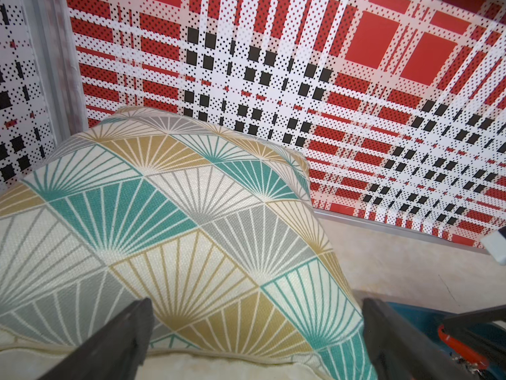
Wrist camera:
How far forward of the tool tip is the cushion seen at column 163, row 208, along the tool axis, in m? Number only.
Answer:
0.112
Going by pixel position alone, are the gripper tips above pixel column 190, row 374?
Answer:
yes
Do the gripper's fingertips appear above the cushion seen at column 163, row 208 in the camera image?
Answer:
no
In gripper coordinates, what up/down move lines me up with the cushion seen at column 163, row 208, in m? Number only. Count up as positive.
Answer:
-0.025
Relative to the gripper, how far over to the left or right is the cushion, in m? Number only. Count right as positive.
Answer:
-0.084
